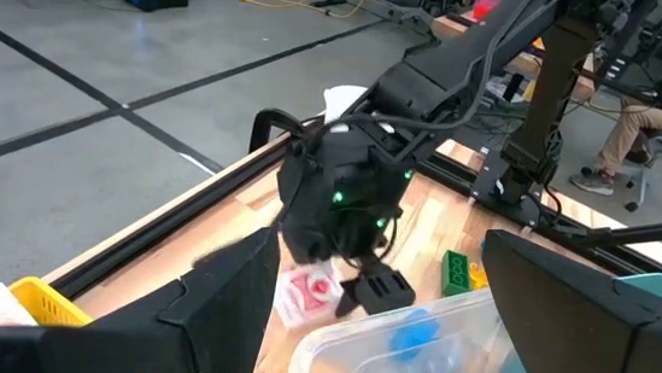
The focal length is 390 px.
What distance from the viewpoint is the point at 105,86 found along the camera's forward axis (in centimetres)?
227.1

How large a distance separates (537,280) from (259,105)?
8.302ft

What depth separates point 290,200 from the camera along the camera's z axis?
0.330 meters

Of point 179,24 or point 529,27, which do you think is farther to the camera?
point 179,24

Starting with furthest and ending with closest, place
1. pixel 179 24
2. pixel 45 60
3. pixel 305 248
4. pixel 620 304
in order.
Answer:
pixel 179 24 > pixel 45 60 > pixel 305 248 > pixel 620 304

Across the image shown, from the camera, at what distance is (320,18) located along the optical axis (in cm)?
415.5

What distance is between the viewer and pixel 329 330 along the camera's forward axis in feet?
0.911

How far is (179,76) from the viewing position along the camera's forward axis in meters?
2.557

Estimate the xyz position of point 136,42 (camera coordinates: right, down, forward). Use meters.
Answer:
(-1.358, -1.007, 2.778)

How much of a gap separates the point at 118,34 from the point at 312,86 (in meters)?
1.410

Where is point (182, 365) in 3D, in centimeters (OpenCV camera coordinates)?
(-2.2, 2.6, 5.9)

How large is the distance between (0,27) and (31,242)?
1.889m

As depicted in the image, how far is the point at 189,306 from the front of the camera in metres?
0.065

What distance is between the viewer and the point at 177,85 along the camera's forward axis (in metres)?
2.475

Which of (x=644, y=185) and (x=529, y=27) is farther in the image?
(x=644, y=185)

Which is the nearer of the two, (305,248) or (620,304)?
(620,304)

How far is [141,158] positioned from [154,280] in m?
1.600

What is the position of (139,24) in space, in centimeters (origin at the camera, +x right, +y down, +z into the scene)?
(-145.4, -123.0, 300.7)

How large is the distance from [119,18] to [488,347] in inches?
136.85

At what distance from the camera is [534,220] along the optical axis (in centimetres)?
66.8

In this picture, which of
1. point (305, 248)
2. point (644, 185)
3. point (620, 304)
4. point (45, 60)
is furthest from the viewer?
point (644, 185)

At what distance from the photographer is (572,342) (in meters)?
0.070

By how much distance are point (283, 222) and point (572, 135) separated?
141.82 inches
